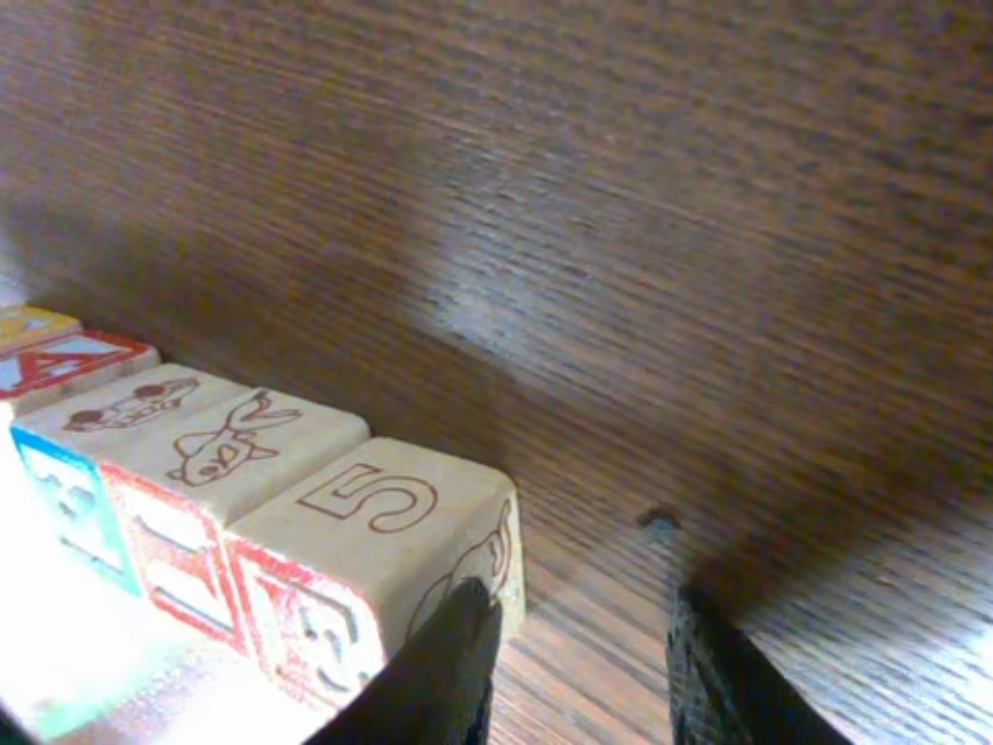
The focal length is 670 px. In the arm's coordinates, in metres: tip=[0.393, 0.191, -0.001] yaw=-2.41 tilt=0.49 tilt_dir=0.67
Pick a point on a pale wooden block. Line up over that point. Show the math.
Pale wooden block: at (358, 549)
Where the gripper would land: (606, 578)
Error right in the image ≈ -0.024 m
Error up in the image ≈ 0.014 m
Image right, in the arm's axes = (cos(yaw), sin(yaw)) = (cos(-2.41), sin(-2.41)) = (-0.744, -0.668)
Image up, in the arm's axes = (-sin(yaw), cos(yaw)) = (0.668, -0.744)
Move = error right × image right + error up × image up = -0.024 × (-0.744, -0.668) + 0.014 × (0.668, -0.744) = (0.027, 0.006) m
New position = tip + move = (0.393, 0.191) + (0.027, 0.006) = (0.420, 0.197) m
Distance to move = √(0.027² + 0.006²) = 0.028 m
Lined up to begin with (within 0.02 m)? 0.028 ≥ 0.02, so no
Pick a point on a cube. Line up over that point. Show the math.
Cube: at (92, 425)
Where the gripper would land: (606, 578)
Error right in the image ≈ -0.089 m
Error up in the image ≈ 0.015 m
Image right, in the arm's axes = (cos(yaw), sin(yaw)) = (cos(-2.41), sin(-2.41)) = (-0.744, -0.668)
Image up, in the arm's axes = (-sin(yaw), cos(yaw)) = (0.668, -0.744)
Move = error right × image right + error up × image up = -0.089 × (-0.744, -0.668) + 0.015 × (0.668, -0.744) = (0.076, 0.048) m
New position = tip + move = (0.393, 0.191) + (0.076, 0.048) = (0.469, 0.239) m
Distance to move = √(0.076² + 0.048²) = 0.090 m
Lined up to begin with (within 0.02 m)? 0.090 ≥ 0.02, so no
